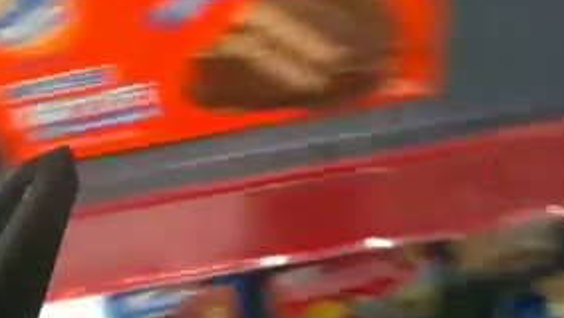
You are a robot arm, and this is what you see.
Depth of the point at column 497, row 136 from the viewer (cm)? 22.6 cm
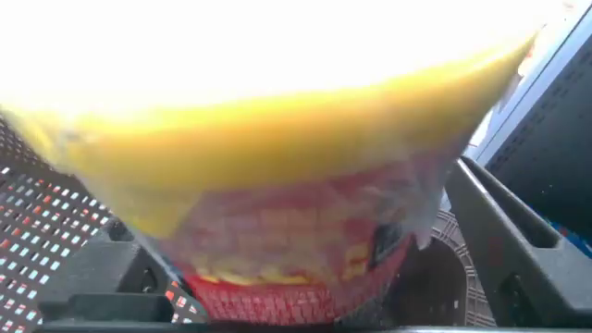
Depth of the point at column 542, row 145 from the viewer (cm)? 43.5 cm
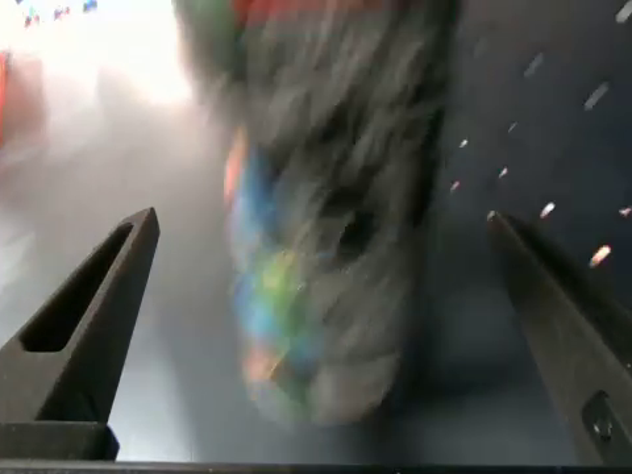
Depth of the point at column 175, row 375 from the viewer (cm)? 19.7 cm
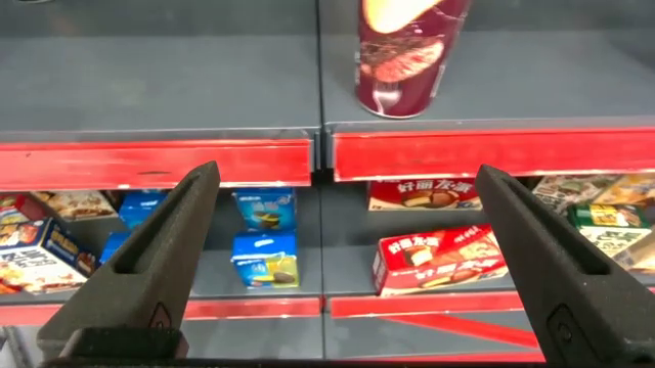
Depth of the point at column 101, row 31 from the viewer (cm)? 34.5 cm
